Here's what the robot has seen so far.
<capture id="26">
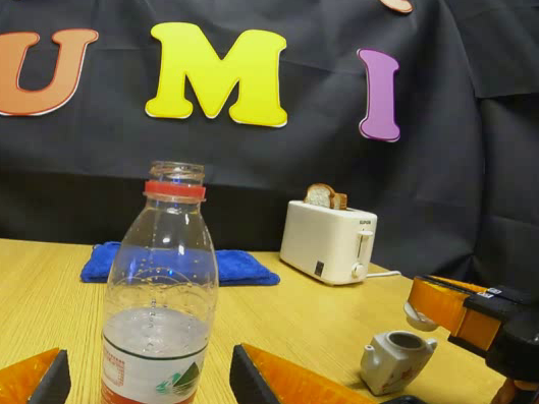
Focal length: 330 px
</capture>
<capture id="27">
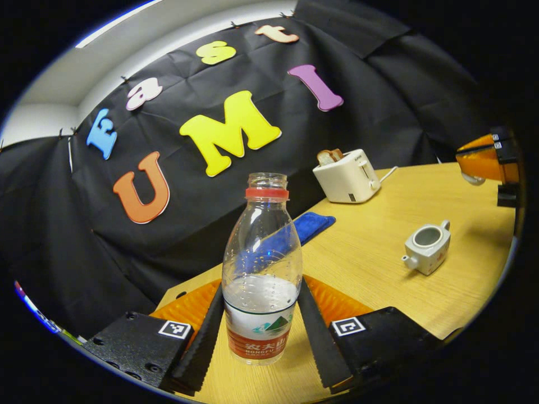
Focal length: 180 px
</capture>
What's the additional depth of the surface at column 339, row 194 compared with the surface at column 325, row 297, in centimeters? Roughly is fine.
44
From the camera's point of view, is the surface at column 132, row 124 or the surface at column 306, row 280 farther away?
surface at column 132, row 124
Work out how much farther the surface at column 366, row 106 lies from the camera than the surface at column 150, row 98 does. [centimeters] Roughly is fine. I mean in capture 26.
16
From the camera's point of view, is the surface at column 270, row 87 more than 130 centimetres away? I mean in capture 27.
No.
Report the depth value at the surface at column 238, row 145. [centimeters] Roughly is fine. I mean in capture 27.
59
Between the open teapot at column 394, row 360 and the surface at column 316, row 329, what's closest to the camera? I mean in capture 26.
open teapot at column 394, row 360
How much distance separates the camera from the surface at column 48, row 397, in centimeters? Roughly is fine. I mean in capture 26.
8
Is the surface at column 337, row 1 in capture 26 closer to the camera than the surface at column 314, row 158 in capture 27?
No.
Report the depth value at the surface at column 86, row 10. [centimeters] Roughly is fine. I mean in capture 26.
57
